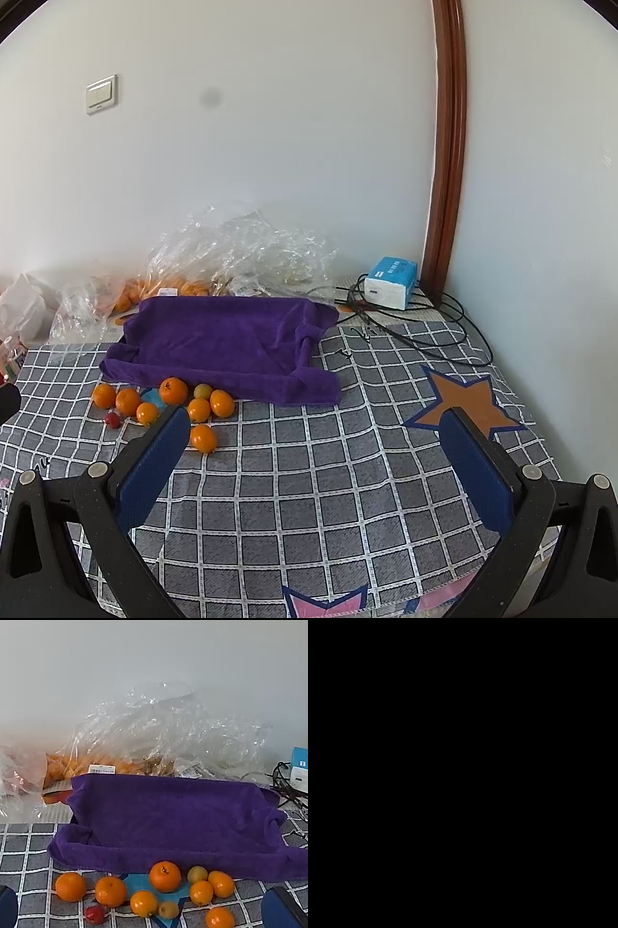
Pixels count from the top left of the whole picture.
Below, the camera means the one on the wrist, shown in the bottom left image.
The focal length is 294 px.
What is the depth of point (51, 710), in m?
0.603
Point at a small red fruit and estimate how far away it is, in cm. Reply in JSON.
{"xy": [95, 915], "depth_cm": 32.3}
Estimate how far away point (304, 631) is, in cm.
54.3
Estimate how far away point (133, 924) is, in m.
0.330
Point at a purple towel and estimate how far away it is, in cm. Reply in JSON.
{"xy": [173, 822], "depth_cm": 48.9}
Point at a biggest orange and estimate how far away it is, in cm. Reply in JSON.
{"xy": [165, 876], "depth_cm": 36.0}
